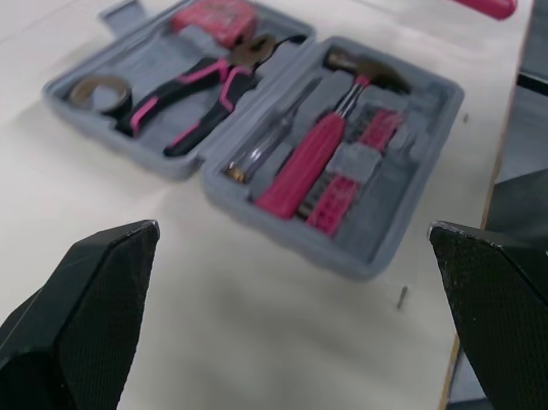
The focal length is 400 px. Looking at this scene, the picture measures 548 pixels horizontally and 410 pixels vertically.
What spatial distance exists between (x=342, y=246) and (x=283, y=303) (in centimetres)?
4.7

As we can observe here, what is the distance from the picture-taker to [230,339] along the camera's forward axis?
19.1cm

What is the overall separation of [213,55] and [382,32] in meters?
0.18

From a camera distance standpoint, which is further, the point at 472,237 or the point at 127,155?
the point at 127,155

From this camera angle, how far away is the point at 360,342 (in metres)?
0.20

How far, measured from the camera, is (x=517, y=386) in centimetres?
7.1

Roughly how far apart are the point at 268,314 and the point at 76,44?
277 millimetres

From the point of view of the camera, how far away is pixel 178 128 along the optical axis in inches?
10.39

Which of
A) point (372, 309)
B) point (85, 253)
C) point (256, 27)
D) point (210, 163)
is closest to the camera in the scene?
point (85, 253)

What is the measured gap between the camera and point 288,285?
8.39 inches

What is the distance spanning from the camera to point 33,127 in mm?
257

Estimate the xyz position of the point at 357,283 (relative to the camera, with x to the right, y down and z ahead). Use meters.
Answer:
(0.045, 0.043, 0.220)

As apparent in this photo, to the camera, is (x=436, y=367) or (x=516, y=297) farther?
(x=436, y=367)

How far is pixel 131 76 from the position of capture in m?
0.29

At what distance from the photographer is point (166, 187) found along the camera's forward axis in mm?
241

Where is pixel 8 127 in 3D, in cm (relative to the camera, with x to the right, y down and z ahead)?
(-17.7, -5.2, 25.5)

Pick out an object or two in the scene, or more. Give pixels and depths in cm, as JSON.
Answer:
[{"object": "slim screwdriver", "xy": [269, 142], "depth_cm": 26.2}]

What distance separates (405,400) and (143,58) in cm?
28.4
